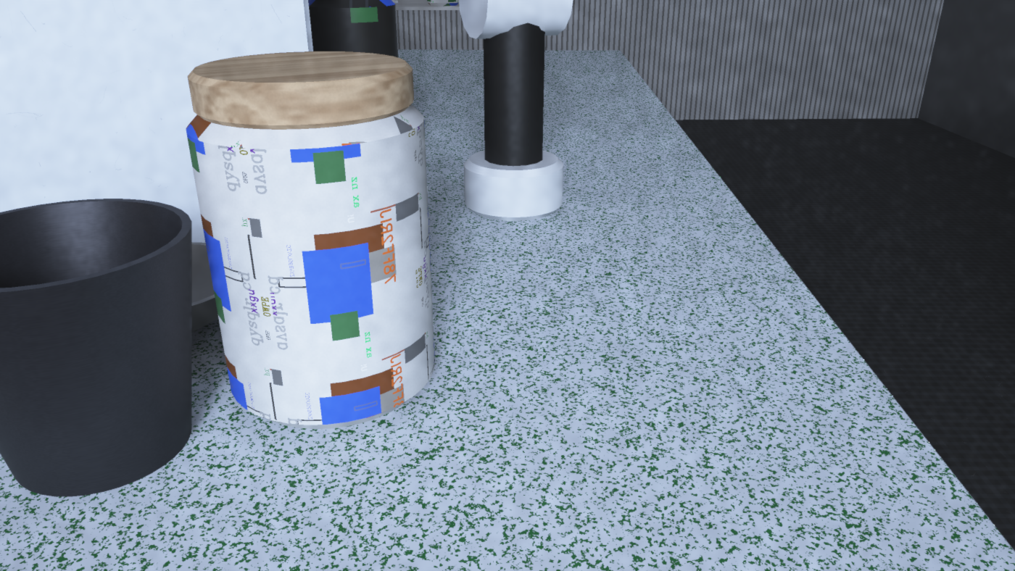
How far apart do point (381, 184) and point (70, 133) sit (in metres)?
0.239

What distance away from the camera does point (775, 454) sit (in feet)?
0.924

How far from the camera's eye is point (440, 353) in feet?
1.150

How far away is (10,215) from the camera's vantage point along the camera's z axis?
278 millimetres

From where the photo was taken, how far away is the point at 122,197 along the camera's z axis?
425 mm

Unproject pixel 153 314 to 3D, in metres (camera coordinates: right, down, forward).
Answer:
(-0.114, 0.009, 0.247)

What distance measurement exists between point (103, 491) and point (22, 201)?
0.222m

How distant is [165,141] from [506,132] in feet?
0.672

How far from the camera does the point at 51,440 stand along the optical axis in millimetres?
246

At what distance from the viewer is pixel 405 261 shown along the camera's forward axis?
0.282 meters

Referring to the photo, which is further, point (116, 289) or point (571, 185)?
point (571, 185)

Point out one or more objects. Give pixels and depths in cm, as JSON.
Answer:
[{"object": "cup", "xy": [94, 343], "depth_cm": 23.4}]

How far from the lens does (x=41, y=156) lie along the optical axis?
0.404 m

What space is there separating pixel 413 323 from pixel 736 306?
0.184 m

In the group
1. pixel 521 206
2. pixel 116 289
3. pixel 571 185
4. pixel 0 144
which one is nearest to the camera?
pixel 116 289

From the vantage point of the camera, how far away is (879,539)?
0.242 metres

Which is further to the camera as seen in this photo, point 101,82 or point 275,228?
point 101,82

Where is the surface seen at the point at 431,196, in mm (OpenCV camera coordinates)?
(-56, -66, 565)
